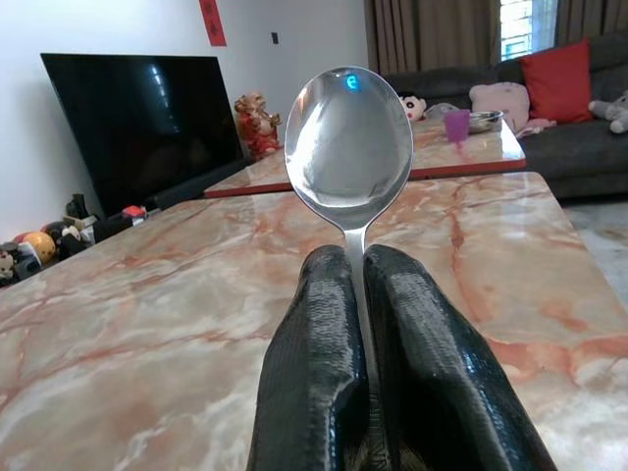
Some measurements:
Of the spot at pixel x=424, y=183 and the shiny bowl near x=347, y=136, the shallower in depth is the shiny bowl near x=347, y=136.
Seen from the camera, the spot at pixel x=222, y=354 lies further off than the spot at pixel x=329, y=123 by about 0.250 m.
The depth of the spot at pixel x=13, y=304 minus the depth of the spot at pixel x=155, y=416 comes out to 0.288 m.
The spot at pixel x=478, y=144 has a depth from the camera of 1.019 m.
